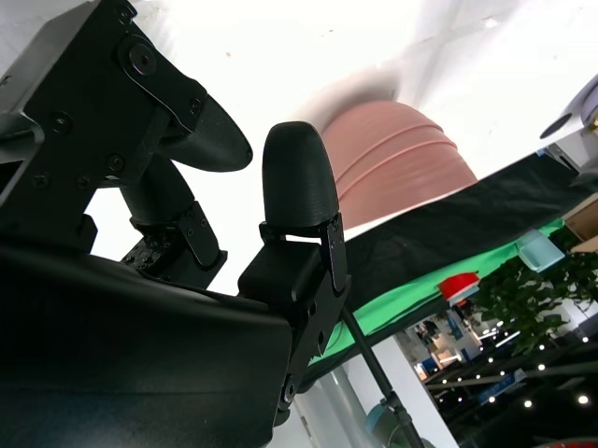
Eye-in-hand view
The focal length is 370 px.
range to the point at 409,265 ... 83.9 centimeters
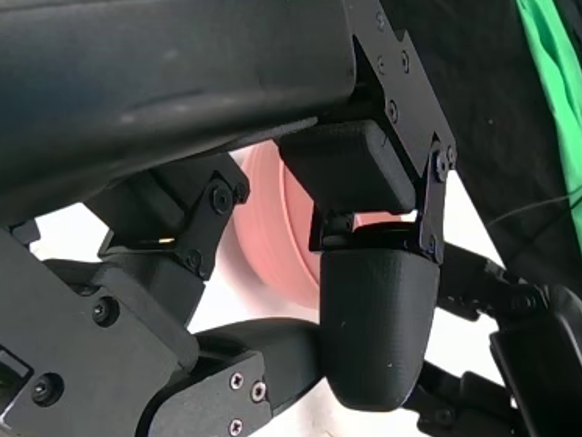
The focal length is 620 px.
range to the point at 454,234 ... 64.5 centimeters
